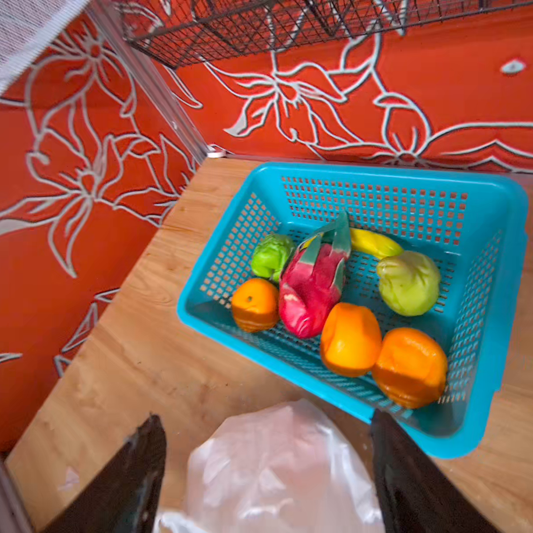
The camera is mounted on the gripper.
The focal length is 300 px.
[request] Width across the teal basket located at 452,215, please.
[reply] 36.4 centimetres
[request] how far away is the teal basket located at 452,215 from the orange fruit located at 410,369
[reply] 18.0 centimetres
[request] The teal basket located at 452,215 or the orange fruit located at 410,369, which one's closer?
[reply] the orange fruit
